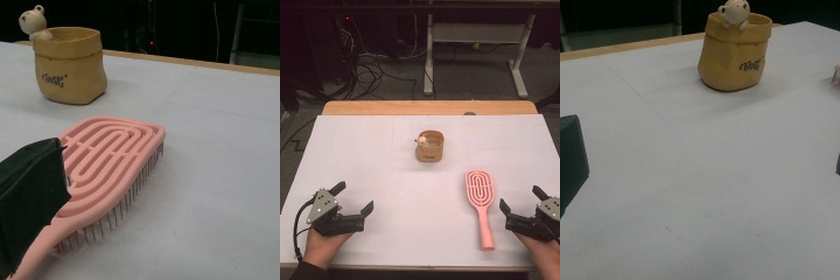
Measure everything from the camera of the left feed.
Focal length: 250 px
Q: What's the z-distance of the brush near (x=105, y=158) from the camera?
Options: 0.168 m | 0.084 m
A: 0.168 m
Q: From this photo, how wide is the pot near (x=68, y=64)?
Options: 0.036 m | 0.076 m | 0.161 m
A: 0.076 m
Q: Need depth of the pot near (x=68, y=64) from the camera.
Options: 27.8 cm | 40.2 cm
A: 27.8 cm
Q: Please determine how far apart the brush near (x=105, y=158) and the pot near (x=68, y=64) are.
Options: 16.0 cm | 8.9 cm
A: 16.0 cm
